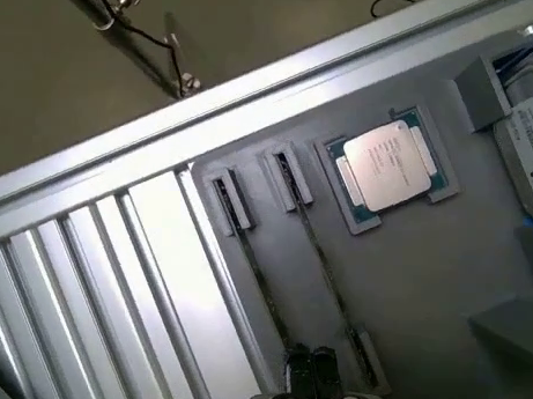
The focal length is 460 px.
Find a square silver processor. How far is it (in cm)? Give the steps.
Location: (386, 167)
Edges: (367, 131), (397, 203)
Apparent size = √((397 - 367)² + (203 - 131)²) = 78 px
Real size ≈ 4.2 cm
Distance = focal length × real size / apparent size = 460 × 4.2 / 78 = 24.8 cm
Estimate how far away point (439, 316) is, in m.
0.256
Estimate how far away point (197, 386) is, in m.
0.276
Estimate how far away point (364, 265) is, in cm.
25.8
